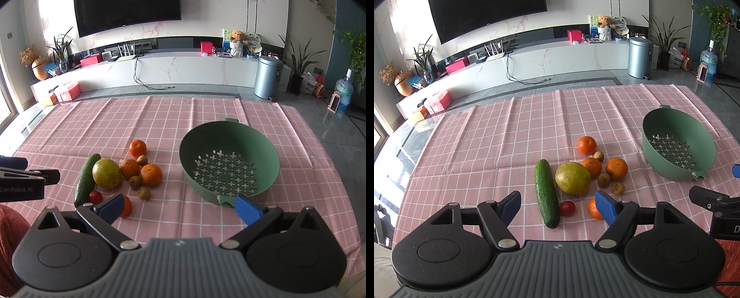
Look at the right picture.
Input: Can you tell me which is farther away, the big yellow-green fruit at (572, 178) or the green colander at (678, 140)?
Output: The green colander
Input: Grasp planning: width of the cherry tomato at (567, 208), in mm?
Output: Approx. 31 millimetres
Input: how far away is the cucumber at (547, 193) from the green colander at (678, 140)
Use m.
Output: Approx. 0.371 metres
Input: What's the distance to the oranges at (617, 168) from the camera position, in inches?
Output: Approx. 12.7 inches
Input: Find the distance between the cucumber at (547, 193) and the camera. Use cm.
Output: Approx. 30.6 centimetres
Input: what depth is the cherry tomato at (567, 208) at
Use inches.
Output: Approx. 11.8 inches
